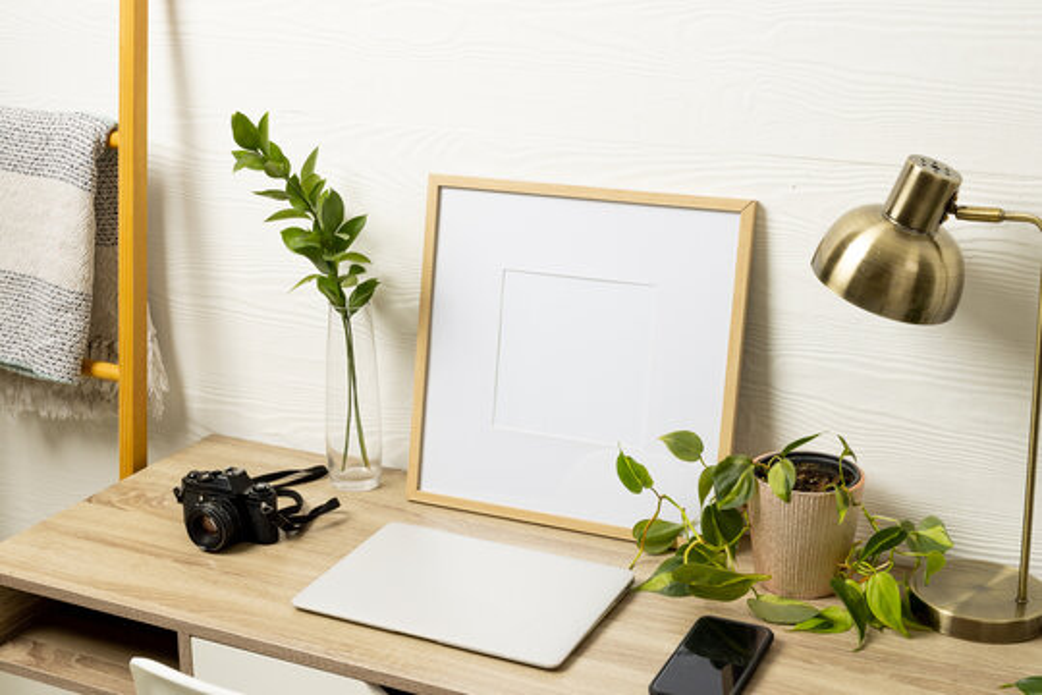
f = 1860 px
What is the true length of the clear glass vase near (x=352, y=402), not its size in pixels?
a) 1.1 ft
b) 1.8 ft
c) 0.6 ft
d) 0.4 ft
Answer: c
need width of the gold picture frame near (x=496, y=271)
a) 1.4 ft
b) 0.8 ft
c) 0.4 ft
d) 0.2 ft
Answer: a
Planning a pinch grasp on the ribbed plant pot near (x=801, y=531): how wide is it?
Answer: 0.3 ft
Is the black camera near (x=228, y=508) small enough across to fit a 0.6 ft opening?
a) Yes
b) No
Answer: a
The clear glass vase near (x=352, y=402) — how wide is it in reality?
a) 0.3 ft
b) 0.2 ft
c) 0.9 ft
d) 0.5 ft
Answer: b
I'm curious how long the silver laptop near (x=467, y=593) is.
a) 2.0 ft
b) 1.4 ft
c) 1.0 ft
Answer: c
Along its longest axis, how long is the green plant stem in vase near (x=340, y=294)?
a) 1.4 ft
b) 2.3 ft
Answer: a
